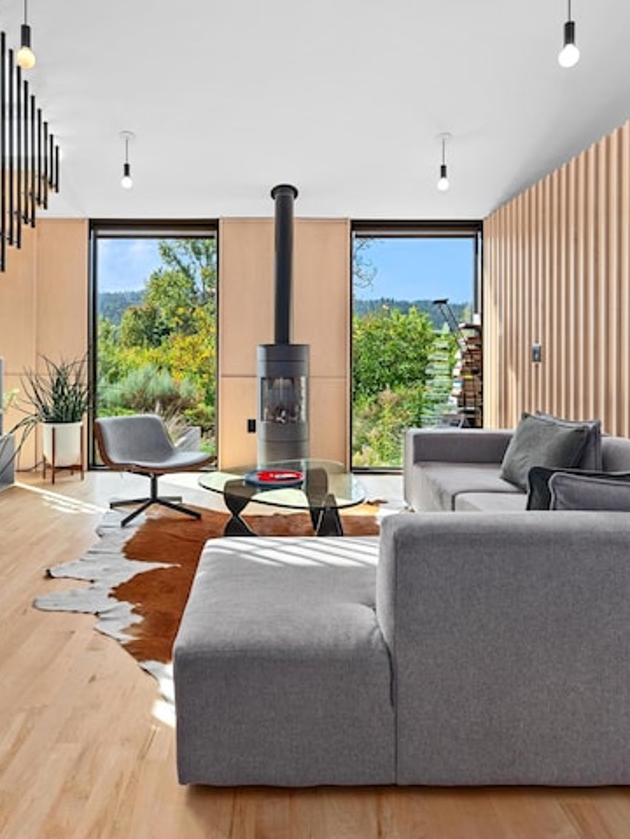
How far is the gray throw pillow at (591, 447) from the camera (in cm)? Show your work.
Edge pixels: (536, 414), (601, 468)
Actual size ≈ 41.4 cm
Apparent size = √((601 − 536)² + (468 − 414)²) = 85 px
Focal length ≈ 750 px
Depth = focal length × actual size / apparent size = 750 × 41.4 / 85 = 365.3 cm
